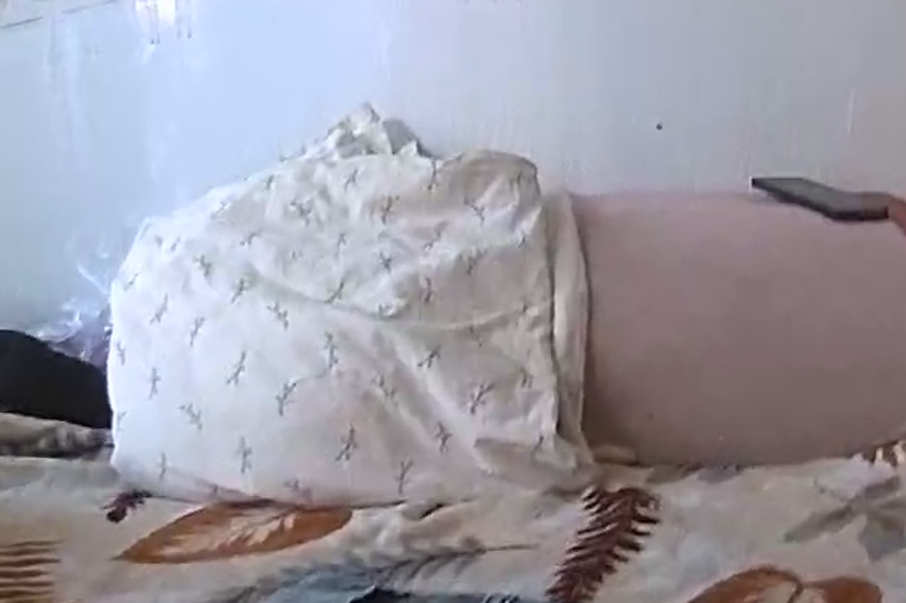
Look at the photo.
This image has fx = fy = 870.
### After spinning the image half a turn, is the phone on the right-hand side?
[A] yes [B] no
B

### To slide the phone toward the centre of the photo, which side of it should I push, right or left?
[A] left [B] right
B

